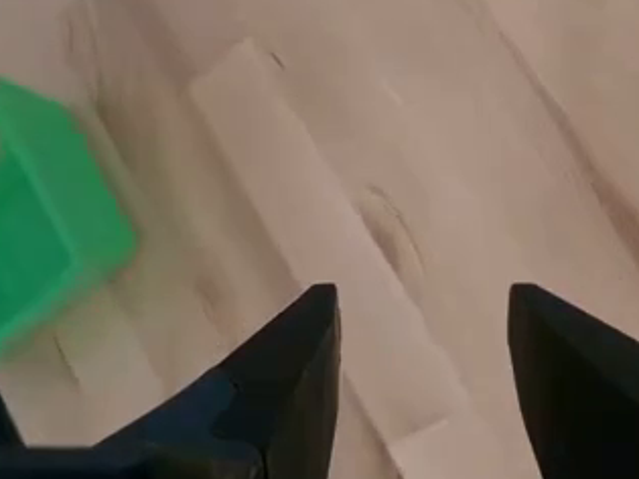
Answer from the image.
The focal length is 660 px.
Q: what is distance of the point at x=540, y=262 to the camera
A: 25.2 centimeters
Q: I'm trying to tell which is farther from the camera, the point at x=207, y=187 or the point at x=51, y=390.
A: the point at x=51, y=390
Q: How far away from the viewer does the point at x=386, y=378 sit?
A: 28.5 centimeters
Q: depth from camera for the point at x=11, y=67
A: 36.3 centimeters
Q: If I'm looking through this camera, how far away is the point at x=394, y=134?
A: 27.3 centimeters
Q: Quick one: depth of the point at x=396, y=78?
A: 27.0 centimeters
